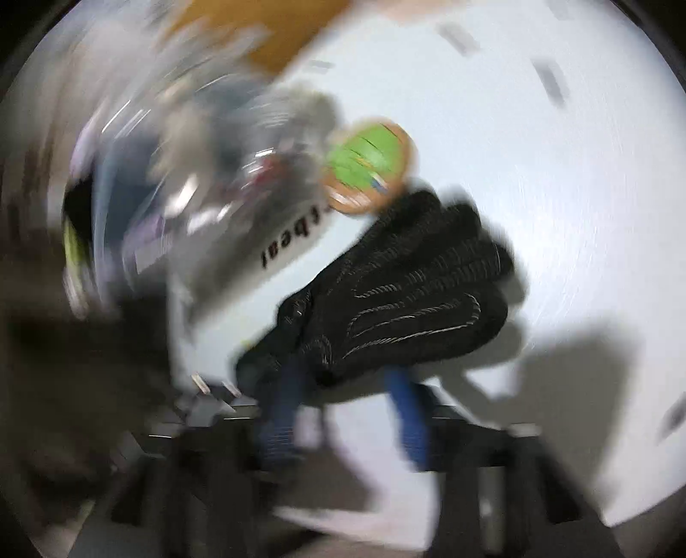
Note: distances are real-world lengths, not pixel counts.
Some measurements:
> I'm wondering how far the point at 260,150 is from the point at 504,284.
22.3 cm
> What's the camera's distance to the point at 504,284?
14.2 cm
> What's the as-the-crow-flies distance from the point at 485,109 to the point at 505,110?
1.7 cm
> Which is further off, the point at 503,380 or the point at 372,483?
the point at 372,483
